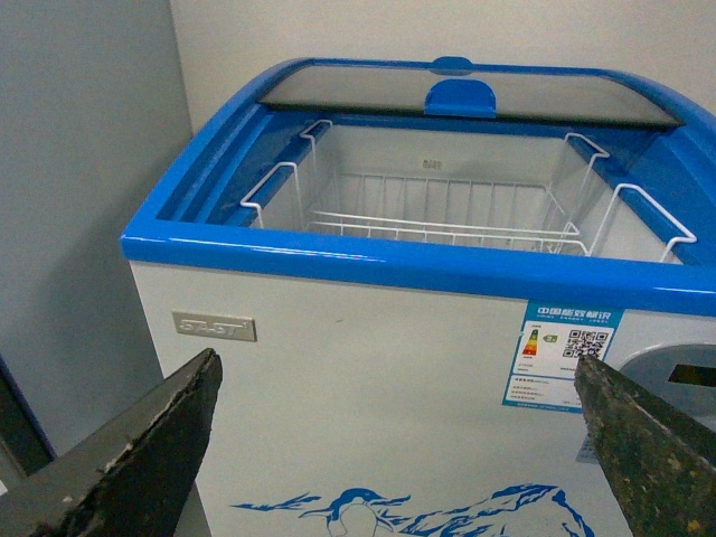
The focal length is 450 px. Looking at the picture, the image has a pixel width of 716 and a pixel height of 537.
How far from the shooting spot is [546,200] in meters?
0.78

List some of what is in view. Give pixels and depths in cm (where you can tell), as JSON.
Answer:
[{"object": "grey panel", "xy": [78, 201]}, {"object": "fridge", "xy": [369, 369], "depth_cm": 36.8}]

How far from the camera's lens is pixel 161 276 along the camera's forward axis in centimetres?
35.3

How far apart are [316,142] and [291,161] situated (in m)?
0.10

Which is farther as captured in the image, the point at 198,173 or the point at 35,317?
the point at 35,317

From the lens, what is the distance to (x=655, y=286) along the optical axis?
28.9 cm

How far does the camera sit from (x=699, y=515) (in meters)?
0.07

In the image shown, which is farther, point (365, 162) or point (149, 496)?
point (365, 162)

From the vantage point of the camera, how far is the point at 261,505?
0.51 meters

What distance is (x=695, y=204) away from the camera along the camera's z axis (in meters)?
0.41

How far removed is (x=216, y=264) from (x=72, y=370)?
1.409ft

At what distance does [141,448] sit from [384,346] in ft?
0.95

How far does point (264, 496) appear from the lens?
0.50 meters

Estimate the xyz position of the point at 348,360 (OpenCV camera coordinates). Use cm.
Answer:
(-0.8, 7.0, 36.7)

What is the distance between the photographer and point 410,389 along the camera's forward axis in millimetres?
372

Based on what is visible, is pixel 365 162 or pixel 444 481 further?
pixel 365 162

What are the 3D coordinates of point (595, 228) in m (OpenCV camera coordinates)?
(0.305, -0.060, 0.569)

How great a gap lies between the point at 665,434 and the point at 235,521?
570mm
